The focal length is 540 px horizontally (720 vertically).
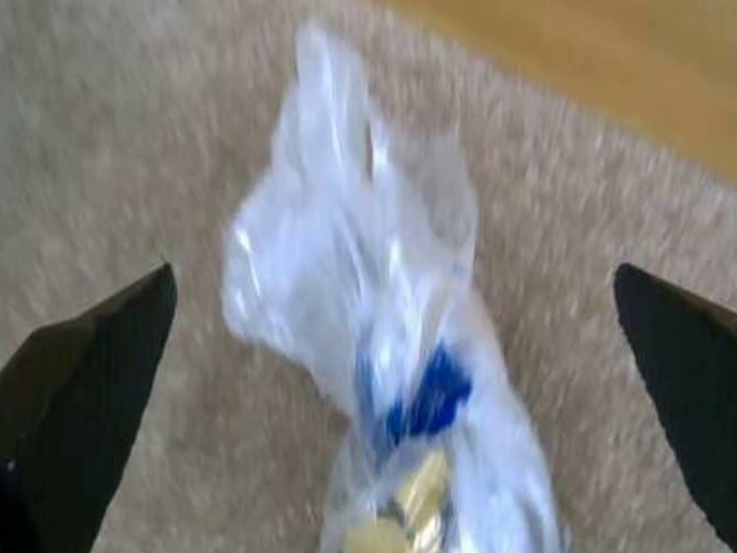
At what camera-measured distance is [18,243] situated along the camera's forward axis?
9.29 inches

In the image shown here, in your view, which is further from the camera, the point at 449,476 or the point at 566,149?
the point at 566,149

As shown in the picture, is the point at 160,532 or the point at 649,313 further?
the point at 160,532

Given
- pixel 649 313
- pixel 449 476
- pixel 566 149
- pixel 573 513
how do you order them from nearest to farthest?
pixel 649 313
pixel 449 476
pixel 573 513
pixel 566 149

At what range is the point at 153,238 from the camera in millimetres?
234

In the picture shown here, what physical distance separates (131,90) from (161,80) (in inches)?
0.59

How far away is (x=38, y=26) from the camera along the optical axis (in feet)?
0.907

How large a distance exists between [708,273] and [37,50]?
1.063 ft

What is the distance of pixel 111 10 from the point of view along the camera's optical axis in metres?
0.278

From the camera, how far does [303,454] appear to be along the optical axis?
202 mm

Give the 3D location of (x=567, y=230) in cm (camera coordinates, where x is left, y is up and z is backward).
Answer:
(-8.4, 1.4, -22.9)

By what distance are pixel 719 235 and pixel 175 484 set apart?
0.761ft

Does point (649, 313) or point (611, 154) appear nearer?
point (649, 313)

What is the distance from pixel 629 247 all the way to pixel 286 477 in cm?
15.6

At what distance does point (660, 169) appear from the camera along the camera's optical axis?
237 millimetres

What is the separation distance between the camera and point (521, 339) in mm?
214

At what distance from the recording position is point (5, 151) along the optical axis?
0.827 ft

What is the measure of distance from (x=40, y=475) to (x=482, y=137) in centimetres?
20.9

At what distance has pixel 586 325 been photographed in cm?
21.6

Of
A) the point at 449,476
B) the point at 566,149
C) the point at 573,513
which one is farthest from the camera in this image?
the point at 566,149

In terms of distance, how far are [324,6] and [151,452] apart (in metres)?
0.179

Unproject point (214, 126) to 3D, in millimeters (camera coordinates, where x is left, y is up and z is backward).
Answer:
(73, 53, -252)

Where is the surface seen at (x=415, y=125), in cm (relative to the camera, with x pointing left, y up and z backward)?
(-2.1, 5.2, -24.7)
